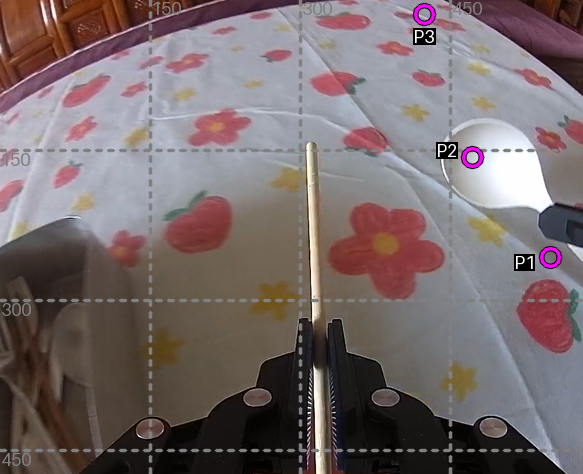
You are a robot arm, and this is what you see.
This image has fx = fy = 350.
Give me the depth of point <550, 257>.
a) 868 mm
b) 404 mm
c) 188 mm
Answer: c
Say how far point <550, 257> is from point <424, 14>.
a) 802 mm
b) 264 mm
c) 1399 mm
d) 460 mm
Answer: d
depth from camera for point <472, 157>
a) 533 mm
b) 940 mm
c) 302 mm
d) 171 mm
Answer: d
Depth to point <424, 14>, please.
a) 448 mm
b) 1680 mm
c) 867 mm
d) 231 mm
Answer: a
